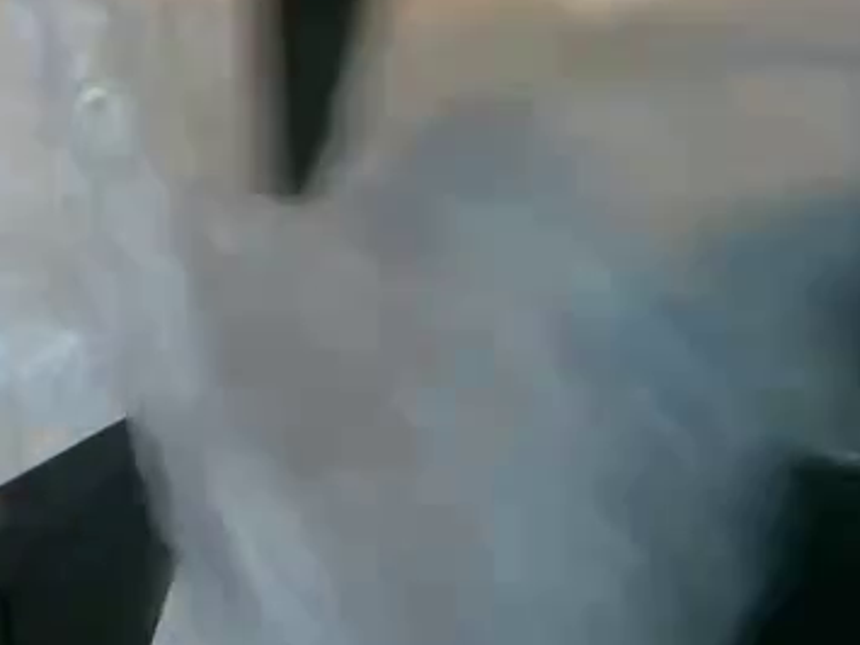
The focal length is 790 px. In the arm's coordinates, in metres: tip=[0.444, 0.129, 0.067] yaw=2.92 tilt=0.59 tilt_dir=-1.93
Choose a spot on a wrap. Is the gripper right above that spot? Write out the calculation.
Wrap: at (364, 330)
Where the gripper would land: (363, 436)
Gap right in the picture ≈ 0.001 m
Gap up in the picture ≈ 0.024 m
Picture right, in the arm's axes = (cos(yaw), sin(yaw)) = (cos(2.92), sin(2.92)) = (-0.976, 0.220)
Picture up, in the arm's axes = (-sin(yaw), cos(yaw)) = (-0.220, -0.976)
Move = gap right × picture right + gap up × picture up = 0.001 × (-0.976, 0.220) + 0.024 × (-0.220, -0.976) = (-0.006, -0.023) m
Goal = tip + move = (0.444, 0.129) + (-0.006, -0.023) = (0.438, 0.106) m
Length of the move = √((-0.006)² + (-0.023)²) = 0.024 m
Lined up (within 0.02 m)? 0.024 ≥ 0.02, so no
